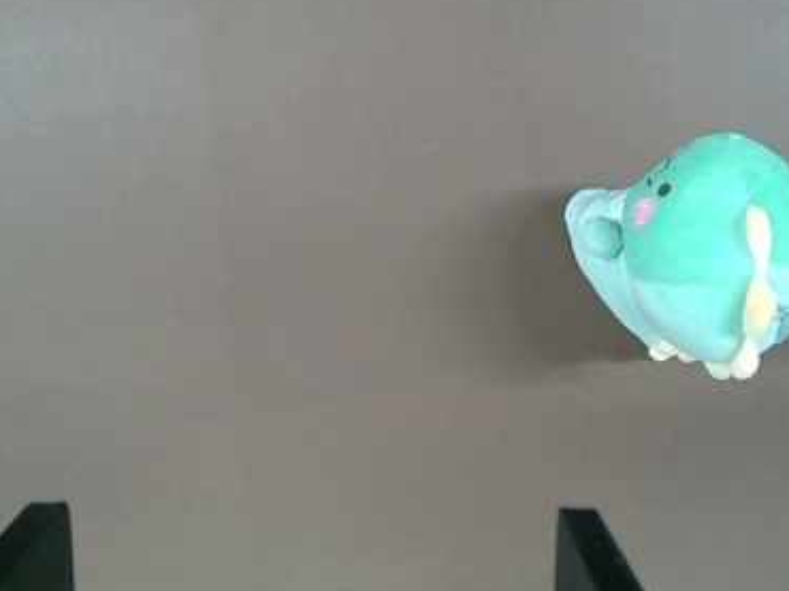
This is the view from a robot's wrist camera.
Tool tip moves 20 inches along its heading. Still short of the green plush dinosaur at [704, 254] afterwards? no
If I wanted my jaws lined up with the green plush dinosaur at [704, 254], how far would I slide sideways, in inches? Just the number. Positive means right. 7.3
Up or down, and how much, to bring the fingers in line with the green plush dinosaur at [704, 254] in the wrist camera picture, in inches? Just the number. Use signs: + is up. 0.6
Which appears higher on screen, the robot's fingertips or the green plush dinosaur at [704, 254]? the green plush dinosaur at [704, 254]
